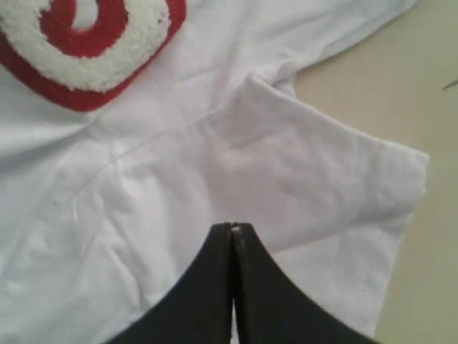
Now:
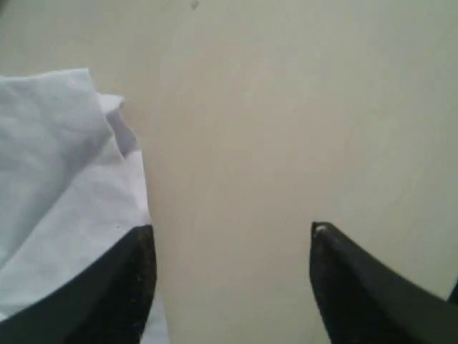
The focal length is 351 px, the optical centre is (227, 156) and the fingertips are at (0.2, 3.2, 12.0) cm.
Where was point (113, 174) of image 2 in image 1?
[387, 242]
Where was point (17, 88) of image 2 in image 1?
[360, 142]
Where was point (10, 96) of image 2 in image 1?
[349, 145]
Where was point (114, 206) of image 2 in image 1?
[370, 267]
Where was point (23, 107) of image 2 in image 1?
[353, 159]
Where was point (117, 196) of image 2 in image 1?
[378, 260]
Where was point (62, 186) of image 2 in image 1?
[334, 231]
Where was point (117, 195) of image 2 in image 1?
[379, 260]
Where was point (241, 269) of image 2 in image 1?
out of view
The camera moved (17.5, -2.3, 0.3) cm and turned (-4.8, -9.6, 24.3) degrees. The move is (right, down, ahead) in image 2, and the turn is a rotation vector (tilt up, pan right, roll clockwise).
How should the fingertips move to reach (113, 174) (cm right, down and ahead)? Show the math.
In image 1: (387, 242)
Lens distortion: small
Without the rotation = (387, 242) rotated by (4.8, 9.6, -24.3) degrees = (479, 127)
Parallax in x = 479 - 113 = 366 px
Pixels from centre = 479 - 227 = 252 px
Depth = (focal length · move right - pixels from centre · move ahead) / parallax = (351 · 17.5 - 252 · 0.3) / 366 = (6142.5 - 75.6) / 366 = 6066.9 / 366 = 16.6 cm
Right of the camera = (x - centre x) · depth / focal length = (113 - 227) · 16.6 / 351 = -5.4 cm
Down from the camera = (y - centre y) · depth / focal length = (174 - 156) · 16.6 / 351 = 0.9 cm
Offset = (right, down, depth) - fingertips = (-5.4, 0.9, 16.6) - (0.2, 3.2, 12.0) = (-5.6, -2.3, 4.6) cm
Between the fingers? no
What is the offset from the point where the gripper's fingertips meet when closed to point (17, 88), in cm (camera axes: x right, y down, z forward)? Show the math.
In image 1: (360, 142)
Lens distortion: small
Without the rotation = (360, 142) rotated by (4.8, 9.6, -24.3) degrees = (407, 39)
Parallax in x = 407 - 17 = 390 px
Pixels from centre = 407 - 227 = 180 px
Depth = (focal length · move right - pixels from centre · move ahead) / parallax = (351 · 17.5 - 180 · 0.3) / 390 = (6142.5 - 54) / 390 = 6088.5 / 390 = 15.6 cm
Right of the camera = (x - centre x) · depth / focal length = (17 - 227) · 15.6 / 351 = -9.3 cm
Down from the camera = (y - centre y) · depth / focal length = (88 - 156) · 15.6 / 351 = -3.0 cm
Offset = (right, down, depth) - fingertips = (-9.3, -3.0, 15.6) - (0.2, 3.2, 12.0) = (-9.5, -6.2, 3.6) cm
Between the fingers? no
